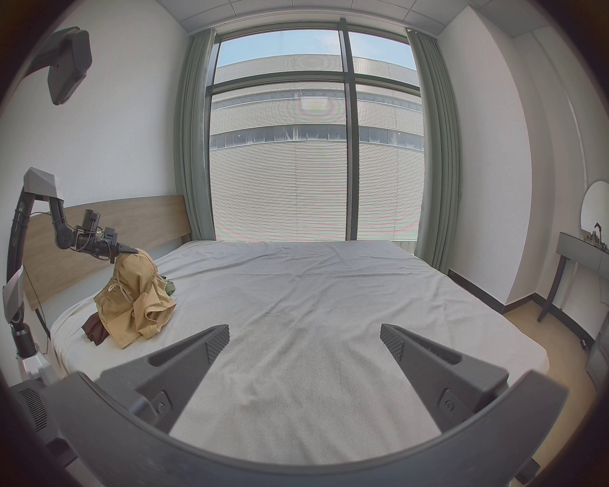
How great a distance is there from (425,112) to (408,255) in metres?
1.391

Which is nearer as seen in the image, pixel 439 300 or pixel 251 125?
pixel 439 300

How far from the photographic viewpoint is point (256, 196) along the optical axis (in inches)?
59.58

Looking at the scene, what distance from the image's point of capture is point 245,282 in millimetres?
743

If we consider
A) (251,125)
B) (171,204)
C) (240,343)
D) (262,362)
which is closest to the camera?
(262,362)

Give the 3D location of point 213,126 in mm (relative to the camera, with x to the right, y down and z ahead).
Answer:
(-934, -1209, 1351)

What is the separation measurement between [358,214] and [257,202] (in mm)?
957

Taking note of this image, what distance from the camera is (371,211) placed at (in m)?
1.441

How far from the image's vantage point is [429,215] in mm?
1289

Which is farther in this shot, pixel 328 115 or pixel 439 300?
pixel 328 115

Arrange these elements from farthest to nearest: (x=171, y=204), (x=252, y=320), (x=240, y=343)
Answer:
1. (x=171, y=204)
2. (x=252, y=320)
3. (x=240, y=343)

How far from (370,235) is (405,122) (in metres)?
1.174

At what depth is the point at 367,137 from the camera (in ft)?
4.182

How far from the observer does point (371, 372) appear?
0.303 m

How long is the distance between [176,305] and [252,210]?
115.2cm

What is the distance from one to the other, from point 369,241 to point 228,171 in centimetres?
149.6

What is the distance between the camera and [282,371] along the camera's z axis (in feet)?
1.081

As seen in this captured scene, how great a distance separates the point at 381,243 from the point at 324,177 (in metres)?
0.796

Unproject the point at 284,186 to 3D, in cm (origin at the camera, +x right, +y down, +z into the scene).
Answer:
(-18.3, -53.5, 149.4)

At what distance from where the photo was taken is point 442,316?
43.8 cm

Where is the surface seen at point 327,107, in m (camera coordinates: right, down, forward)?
(0.225, -1.310, 1.300)

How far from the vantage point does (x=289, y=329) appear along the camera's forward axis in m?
0.465

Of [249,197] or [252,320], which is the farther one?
[249,197]
